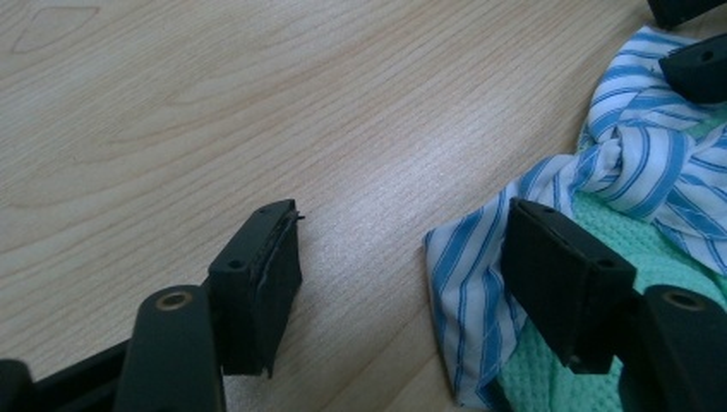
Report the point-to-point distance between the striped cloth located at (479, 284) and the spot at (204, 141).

3.6 in

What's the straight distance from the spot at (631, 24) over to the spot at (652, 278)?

4.3 in

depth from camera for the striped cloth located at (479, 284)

3.7 in

